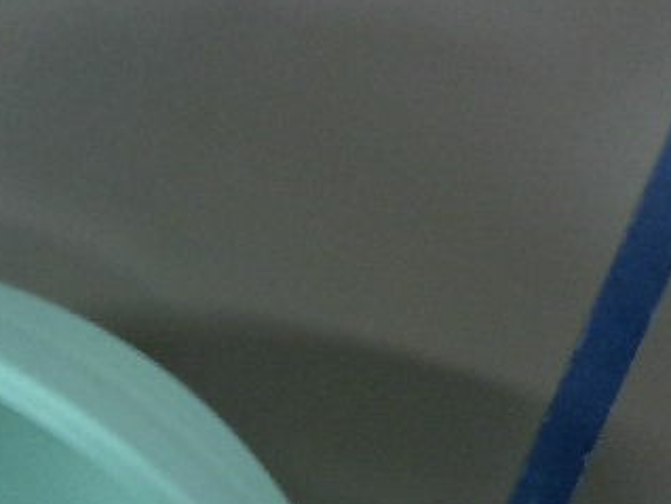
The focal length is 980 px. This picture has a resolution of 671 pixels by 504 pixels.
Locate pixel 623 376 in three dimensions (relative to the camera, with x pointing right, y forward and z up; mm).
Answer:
(49, 171, -21)

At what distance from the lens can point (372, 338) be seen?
17.0cm

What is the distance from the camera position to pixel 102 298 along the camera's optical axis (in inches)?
6.74

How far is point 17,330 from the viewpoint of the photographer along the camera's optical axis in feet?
0.502

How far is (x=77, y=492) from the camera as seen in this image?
0.527 feet

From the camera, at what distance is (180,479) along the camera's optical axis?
15.2 cm

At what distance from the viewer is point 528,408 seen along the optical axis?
0.562 ft

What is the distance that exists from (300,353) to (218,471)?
27 mm

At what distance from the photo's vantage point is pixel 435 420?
0.172 metres

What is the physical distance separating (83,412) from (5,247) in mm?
38

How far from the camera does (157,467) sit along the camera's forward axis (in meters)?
0.151

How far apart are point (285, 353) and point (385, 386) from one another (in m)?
0.018

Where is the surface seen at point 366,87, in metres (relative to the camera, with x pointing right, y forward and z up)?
(0.005, 0.167, 0.027)

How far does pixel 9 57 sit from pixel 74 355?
5.3 cm

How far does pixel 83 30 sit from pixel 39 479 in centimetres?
7.6

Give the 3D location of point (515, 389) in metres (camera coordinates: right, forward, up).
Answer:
(0.031, 0.171, -0.024)

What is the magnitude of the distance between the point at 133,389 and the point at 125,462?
1.2 centimetres

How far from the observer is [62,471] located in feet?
0.525
